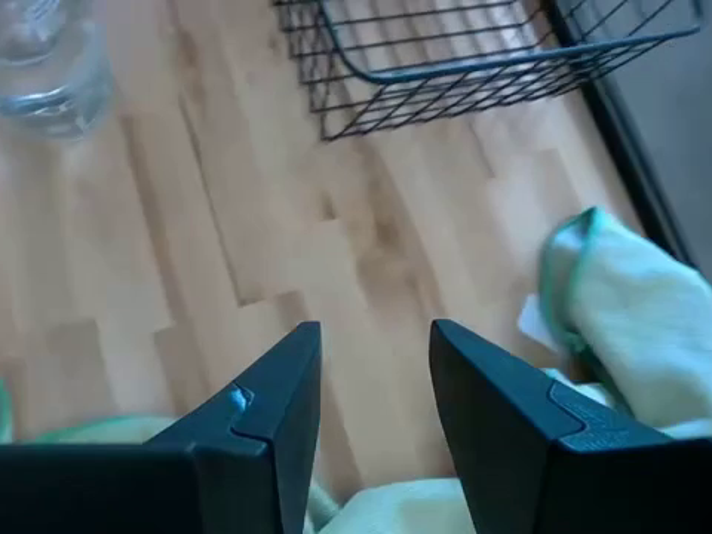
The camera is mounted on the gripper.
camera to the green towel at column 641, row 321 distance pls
~0.341m
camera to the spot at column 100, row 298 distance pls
~0.304m
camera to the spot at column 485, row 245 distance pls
~0.393m
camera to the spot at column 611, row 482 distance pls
~0.050m
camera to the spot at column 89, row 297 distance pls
~0.302m
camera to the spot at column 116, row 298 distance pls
~0.307m
